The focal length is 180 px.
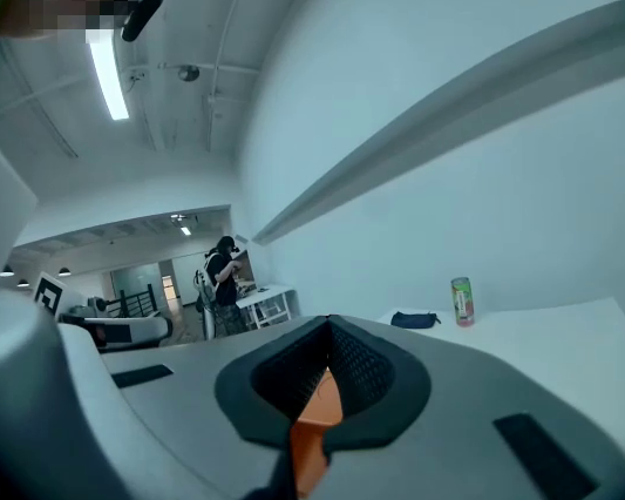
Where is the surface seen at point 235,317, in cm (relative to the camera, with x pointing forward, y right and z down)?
(187.7, -86.1, 75.7)

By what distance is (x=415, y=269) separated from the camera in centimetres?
76.5

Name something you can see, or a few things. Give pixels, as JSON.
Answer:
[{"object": "box", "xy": [314, 424]}]

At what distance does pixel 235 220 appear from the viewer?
2786mm

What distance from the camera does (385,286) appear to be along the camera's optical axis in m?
0.957

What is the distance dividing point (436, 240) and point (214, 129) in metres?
3.011

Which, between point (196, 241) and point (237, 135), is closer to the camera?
point (237, 135)

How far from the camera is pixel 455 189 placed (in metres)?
0.521

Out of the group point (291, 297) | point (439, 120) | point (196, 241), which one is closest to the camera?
point (439, 120)

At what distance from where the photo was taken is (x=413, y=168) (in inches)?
25.10

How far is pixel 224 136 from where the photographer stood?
233.6 centimetres

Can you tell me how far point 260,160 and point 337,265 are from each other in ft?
4.349

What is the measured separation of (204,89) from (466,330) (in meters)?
3.028

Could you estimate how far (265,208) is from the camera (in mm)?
1828

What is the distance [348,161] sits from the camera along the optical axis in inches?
31.45

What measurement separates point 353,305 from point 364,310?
0.325 ft

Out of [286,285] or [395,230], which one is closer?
[395,230]

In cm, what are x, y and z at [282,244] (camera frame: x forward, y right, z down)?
(208.8, -36.1, -6.0)
